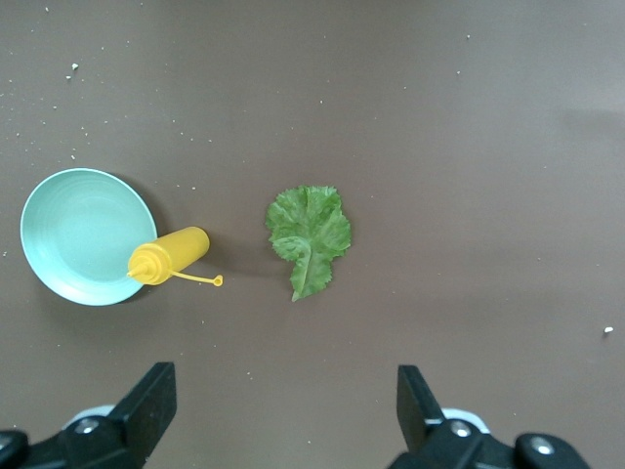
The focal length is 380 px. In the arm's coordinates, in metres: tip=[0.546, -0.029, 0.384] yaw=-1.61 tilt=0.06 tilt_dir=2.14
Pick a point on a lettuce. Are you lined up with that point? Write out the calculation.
Lettuce: at (307, 222)
Spot straight below the gripper: (317, 239)
Offset right in the image ≈ -0.014 m
Offset up in the image ≈ 0.024 m
Image right, in the arm's axes = (cos(yaw), sin(yaw)) = (cos(-1.61), sin(-1.61)) = (-0.039, -0.999)
Image up, in the arm's axes = (-sin(yaw), cos(yaw)) = (0.999, -0.039)
Move = offset right · image right + offset up · image up = -0.014 · (-0.039, -0.999) + 0.024 · (0.999, -0.039) = (0.025, 0.013) m
Target = tip + move = (0.546, -0.029) + (0.025, 0.013) = (0.571, -0.016) m
Length of the move = √(0.025² + 0.013²) = 0.028 m
Lined up (within 0.02 m)? 0.028 ≥ 0.02, so no
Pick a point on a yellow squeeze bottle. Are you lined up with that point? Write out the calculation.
Yellow squeeze bottle: at (159, 259)
Spot straight below the gripper: (317, 239)
Offset right in the image ≈ -0.165 m
Offset up in the image ≈ 0.001 m
Image right, in the arm's axes = (cos(yaw), sin(yaw)) = (cos(-1.61), sin(-1.61)) = (-0.039, -0.999)
Image up, in the arm's axes = (-sin(yaw), cos(yaw)) = (0.999, -0.039)
Move = offset right · image right + offset up · image up = -0.165 · (-0.039, -0.999) + 0.001 · (0.999, -0.039) = (0.007, 0.165) m
Target = tip + move = (0.546, -0.029) + (0.007, 0.165) = (0.553, 0.136) m
Length of the move = √(0.007² + 0.165²) = 0.165 m
Lined up (within 0.02 m)? 0.165 ≥ 0.02, so no
